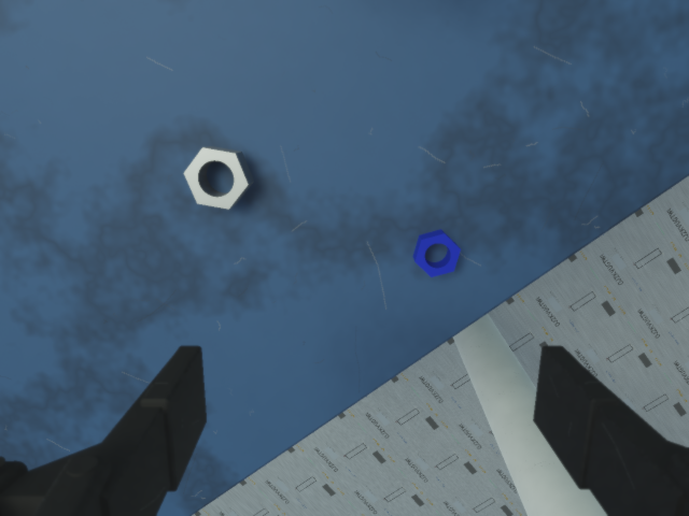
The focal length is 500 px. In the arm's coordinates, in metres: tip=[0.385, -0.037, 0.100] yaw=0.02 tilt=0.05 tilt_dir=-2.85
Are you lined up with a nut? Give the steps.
Nut: at (441, 264)
Where the gripper would land: (367, 262)
Gap right in the image ~ 0.036 m
Gap up in the image ~ 0.001 m
Image right, in the arm's axes = (cos(yaw), sin(yaw)) = (cos(0.02), sin(0.02)) = (1.000, 0.020)
Image up, in the arm's axes = (-sin(yaw), cos(yaw)) = (-0.020, 1.000)
Move = gap right * image right + gap up * image up = 0.036 * (1.000, 0.020) + 0.001 * (-0.020, 1.000) = (0.036, 0.002) m
Goal = tip + move = (0.385, -0.037) + (0.036, 0.002) = (0.421, -0.035) m
Length of the move = sqrt(0.036**2 + 0.002**2) = 0.036 m
Lined up (within 0.02 m)? 0.036 >= 0.02, so no
